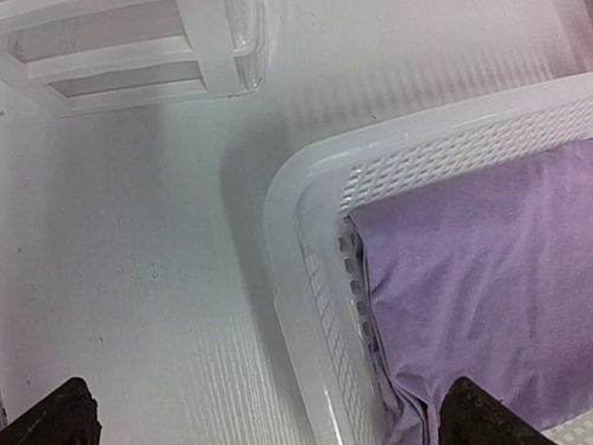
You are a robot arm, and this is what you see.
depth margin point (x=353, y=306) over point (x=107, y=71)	5.6 centimetres
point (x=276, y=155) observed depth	28.9 centimetres
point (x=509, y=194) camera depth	26.0 centimetres
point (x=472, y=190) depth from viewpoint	25.8 centimetres
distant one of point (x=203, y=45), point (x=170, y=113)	Point (x=170, y=113)
